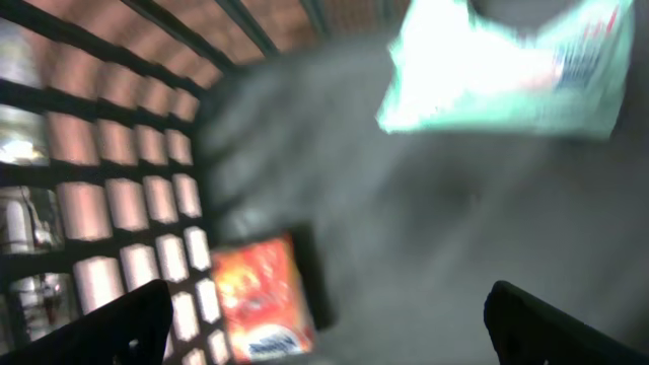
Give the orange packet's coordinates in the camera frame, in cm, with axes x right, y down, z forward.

(-3.6, 8.6, 20.2)

